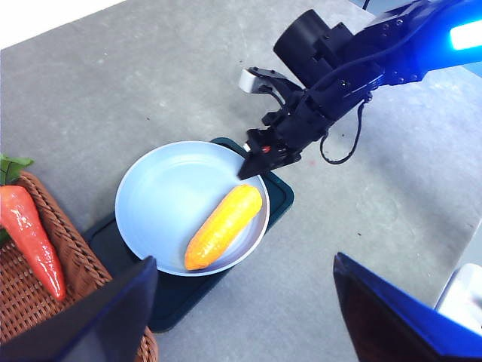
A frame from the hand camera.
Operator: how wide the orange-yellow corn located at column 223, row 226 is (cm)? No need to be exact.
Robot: about 5cm
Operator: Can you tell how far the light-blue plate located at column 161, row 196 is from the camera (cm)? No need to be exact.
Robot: about 49cm
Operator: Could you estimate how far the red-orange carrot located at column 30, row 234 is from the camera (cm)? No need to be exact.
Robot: about 38cm
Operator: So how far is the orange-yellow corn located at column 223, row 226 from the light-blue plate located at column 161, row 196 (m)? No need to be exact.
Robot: about 0.11m
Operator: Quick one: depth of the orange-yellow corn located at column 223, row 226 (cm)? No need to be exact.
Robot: about 44cm
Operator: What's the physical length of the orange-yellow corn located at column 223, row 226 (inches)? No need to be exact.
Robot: about 6in
